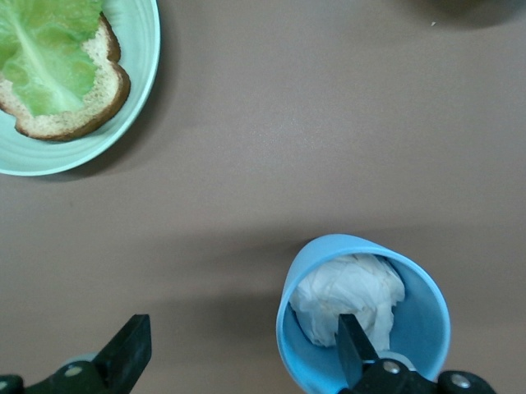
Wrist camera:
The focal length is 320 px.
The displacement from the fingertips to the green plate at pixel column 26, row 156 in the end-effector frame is 0.174 meters left, 0.089 meters up and 0.087 meters forward.
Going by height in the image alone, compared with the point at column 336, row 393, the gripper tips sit higher.
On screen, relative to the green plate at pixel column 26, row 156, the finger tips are lower.
